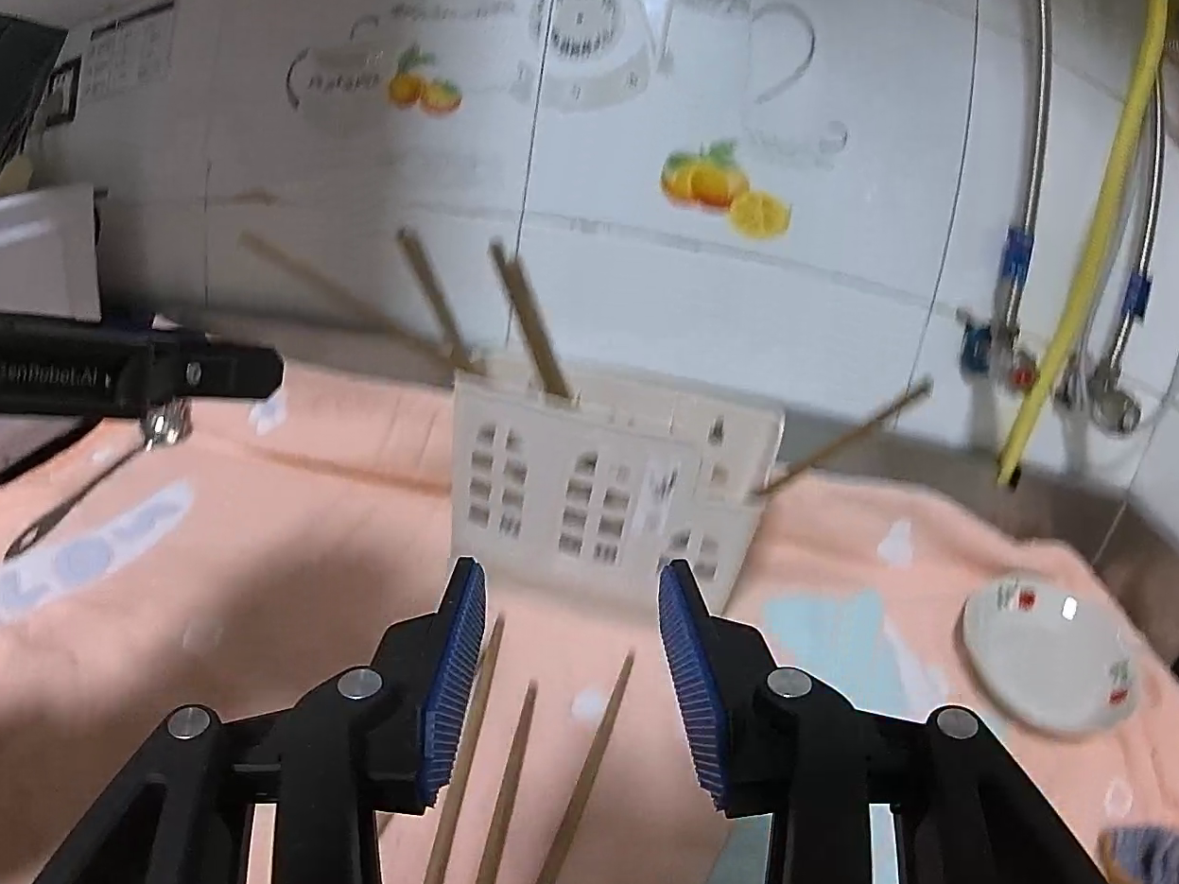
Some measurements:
From the basket seen at (586, 496) to the plate seen at (1043, 654) it is 401 mm.
The physical width of the basket comes out to 185 mm.
Looking through the camera, the basket is about 331 mm away.
The range from the camera to the plate is 326 mm.
